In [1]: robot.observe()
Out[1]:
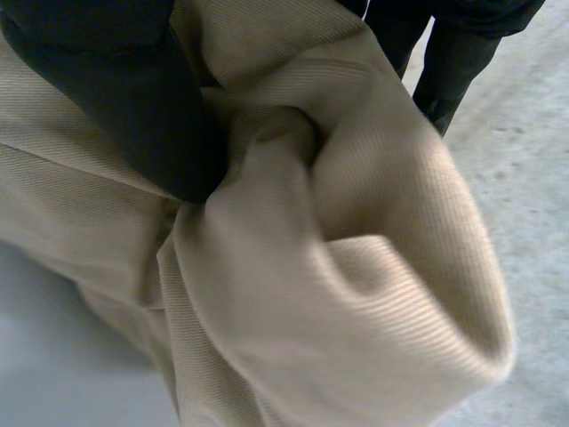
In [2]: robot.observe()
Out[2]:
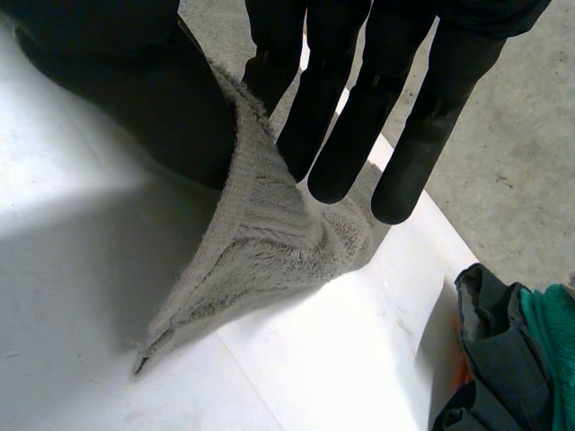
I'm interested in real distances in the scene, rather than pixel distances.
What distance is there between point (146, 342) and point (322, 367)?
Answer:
Approximately 106 mm.
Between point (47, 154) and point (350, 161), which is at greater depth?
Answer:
The more distant is point (47, 154).
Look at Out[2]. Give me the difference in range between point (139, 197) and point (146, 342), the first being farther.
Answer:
41 mm behind.
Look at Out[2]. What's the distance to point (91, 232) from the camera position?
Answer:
153 mm.
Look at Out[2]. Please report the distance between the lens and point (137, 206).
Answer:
Its depth is about 176 mm.
